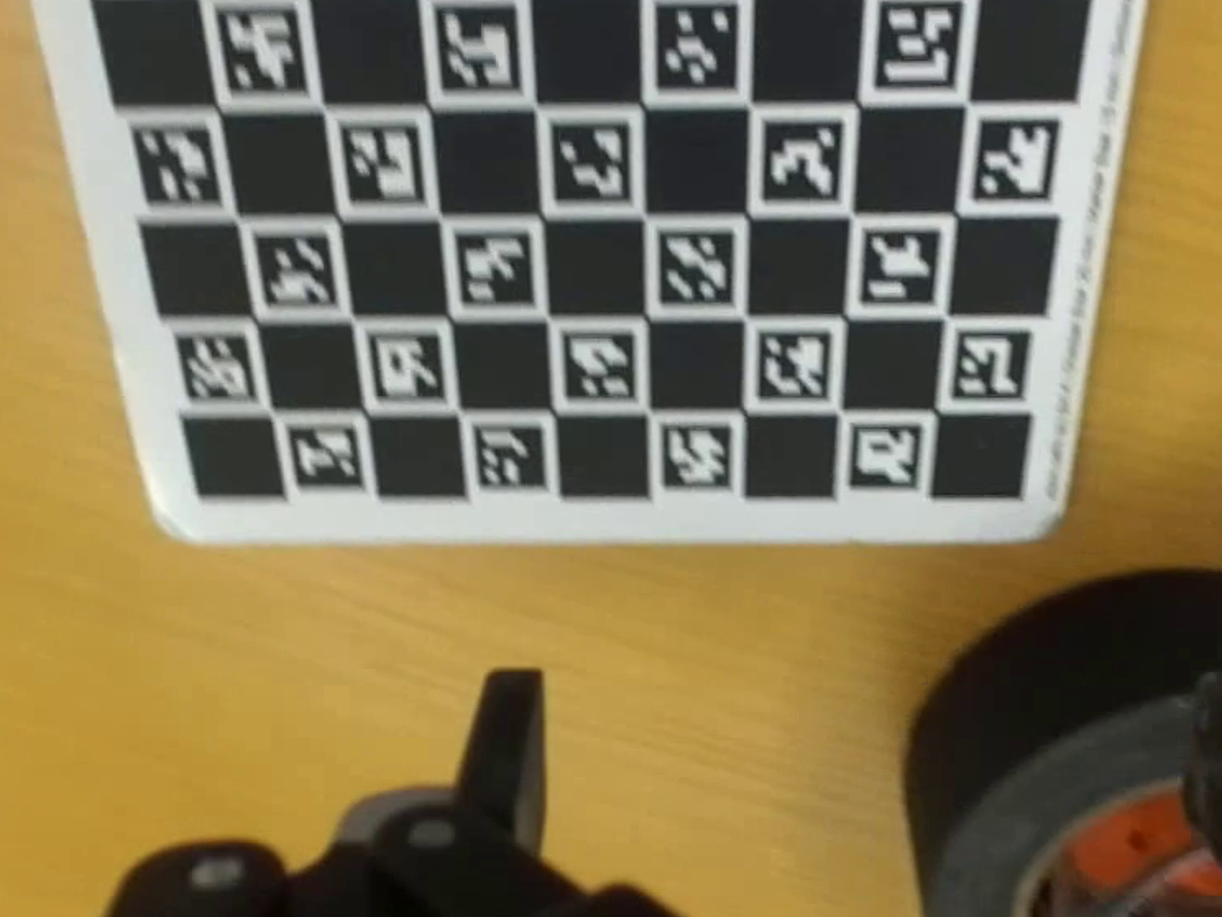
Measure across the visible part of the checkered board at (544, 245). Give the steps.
Physical size ≈ 19.9 cm
Edges: (89, 245), (1106, 245)
Size in pixels = 1106 - 89 = 1017 px
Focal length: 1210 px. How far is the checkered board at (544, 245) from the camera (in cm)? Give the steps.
Depth = focal length · physical size / size in pixels = 1210 · 19.9 / 1017 = 23.7 cm
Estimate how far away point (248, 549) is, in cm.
29.3
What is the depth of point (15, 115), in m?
0.25
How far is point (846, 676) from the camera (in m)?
0.29
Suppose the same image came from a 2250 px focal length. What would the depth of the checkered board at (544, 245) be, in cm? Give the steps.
Depth = focal length · physical size / size in pixels = 2250 · 19.9 / 1017 = 44.0 cm
